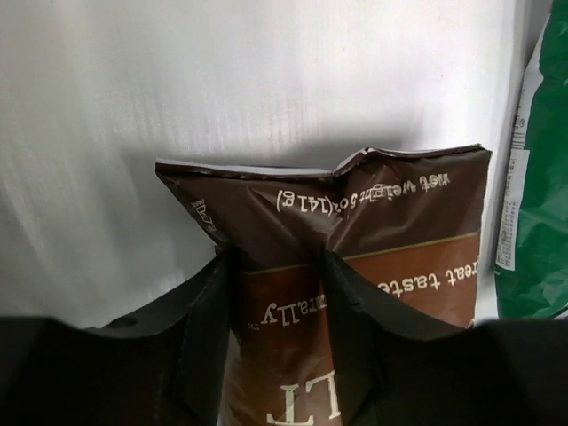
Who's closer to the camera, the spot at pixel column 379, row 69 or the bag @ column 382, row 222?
The bag @ column 382, row 222, it seems.
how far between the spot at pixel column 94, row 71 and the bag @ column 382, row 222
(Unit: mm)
126mm
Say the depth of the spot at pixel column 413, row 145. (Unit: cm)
Around 21.1cm.
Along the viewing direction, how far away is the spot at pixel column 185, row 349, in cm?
Depth: 7.3cm.
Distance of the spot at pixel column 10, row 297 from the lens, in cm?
Somewhere near 12.3cm.
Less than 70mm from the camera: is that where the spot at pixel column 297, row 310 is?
No
